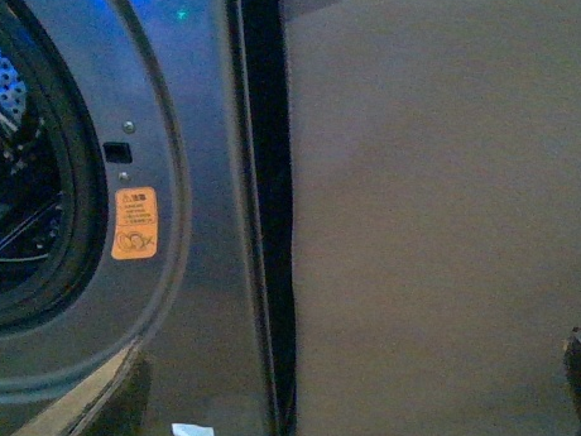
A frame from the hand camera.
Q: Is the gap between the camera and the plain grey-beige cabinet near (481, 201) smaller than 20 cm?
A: nope
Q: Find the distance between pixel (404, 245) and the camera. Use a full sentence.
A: Relative to the camera, pixel (404, 245) sits at a depth of 37.0 cm.
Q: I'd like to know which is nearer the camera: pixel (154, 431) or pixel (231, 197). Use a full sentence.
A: The nearer to the camera, of pixel (154, 431) and pixel (231, 197), is pixel (231, 197).
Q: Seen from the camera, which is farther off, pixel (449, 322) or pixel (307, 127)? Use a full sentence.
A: Of pixel (449, 322) and pixel (307, 127), the one with the larger depth is pixel (449, 322).
